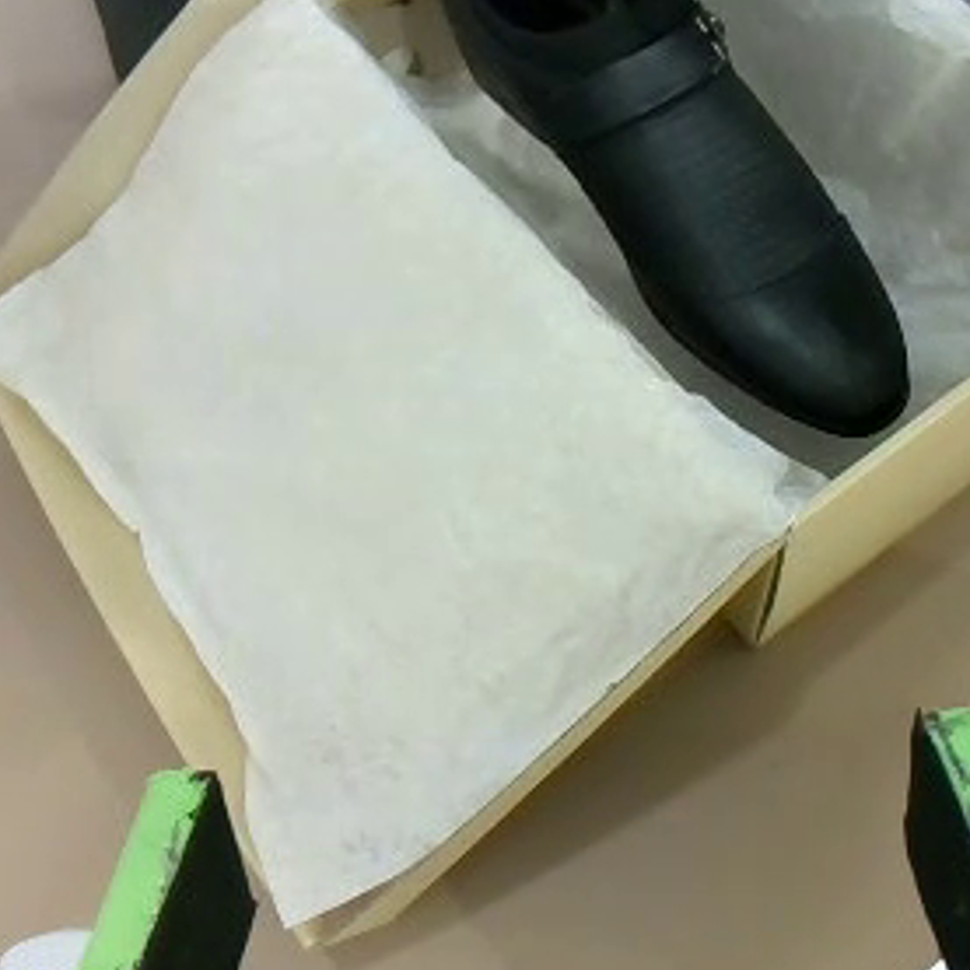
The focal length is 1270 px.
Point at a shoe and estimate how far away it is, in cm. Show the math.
Pixel: (747, 260)
Opposite edges: (601, 215), (754, 98)
Size in the image = sqrt((754 - 601)**2 + (215 - 98)**2) = 193 px
Actual size ~ 7.4 cm
Depth = focal length * actual size / size in the image = 1270 * 7.4 / 193 = 48.7 cm
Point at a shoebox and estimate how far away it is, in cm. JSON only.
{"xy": [390, 642], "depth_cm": 45.1}
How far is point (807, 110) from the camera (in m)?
0.555
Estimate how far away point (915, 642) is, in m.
0.494
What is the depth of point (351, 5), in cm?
54.5
